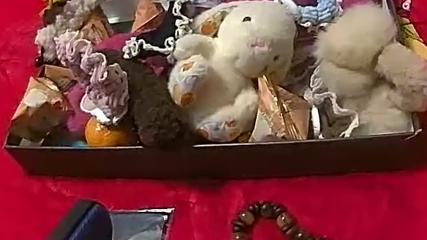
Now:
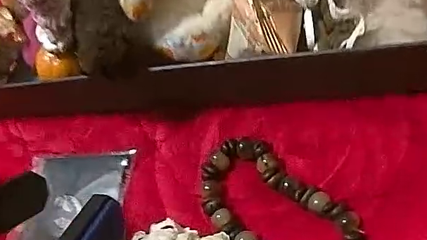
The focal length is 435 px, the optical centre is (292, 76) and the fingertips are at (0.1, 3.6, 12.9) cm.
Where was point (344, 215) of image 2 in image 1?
out of view
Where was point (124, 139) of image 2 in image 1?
[161, 200]
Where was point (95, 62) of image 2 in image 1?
[155, 138]
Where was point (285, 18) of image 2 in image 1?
[300, 113]
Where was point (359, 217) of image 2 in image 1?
out of view
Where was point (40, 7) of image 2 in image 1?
[105, 88]
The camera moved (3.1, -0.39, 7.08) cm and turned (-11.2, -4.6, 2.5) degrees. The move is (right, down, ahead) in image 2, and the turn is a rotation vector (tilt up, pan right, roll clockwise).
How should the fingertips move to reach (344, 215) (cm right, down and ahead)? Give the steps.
Same point in image 1: out of view, so can't triangulate
Estimated depth ≈ 17.7 cm
Right of the camera ≈ 2.2 cm
Down from the camera ≈ 5.9 cm
Offset = (right, down, depth) − fingertips = (2.2, 5.9, 17.7) − (0.1, 3.6, 12.9) = (2.1, 2.3, 4.8) cm
If I closed now, would that point be between the fingertips? no
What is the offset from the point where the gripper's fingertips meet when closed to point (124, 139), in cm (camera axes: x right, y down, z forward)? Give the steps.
Same point in image 1: (161, 200)
Lens distortion: large, but it has little effect on this depth
Corrected for the turn = (161, 200) rotated by (11.2, 4.6, -2.5) degrees = (206, 115)
Parallax in x = 206 − 124 = 82 px
Pixels from centre = 206 − 292 = -86 px
Depth = (focal length × move right − pixels from centre × move ahead) ÷ parallax = (435 × 3.1 − (-86) × 7.08) ÷ 82 = (1348.5 − (-608.88)) ÷ 82 = 1957.38 ÷ 82 = 23.9 cm
Right of the camera ≈ -9.9 cm
Down from the camera ≈ 3.7 cm
Offset = (right, down, depth) − fingertips = (-9.9, 3.7, 23.9) − (0.1, 3.6, 12.9) = (-10.0, 0.1, 11.0) cm
If I closed now, would that point be between the fingertips? no
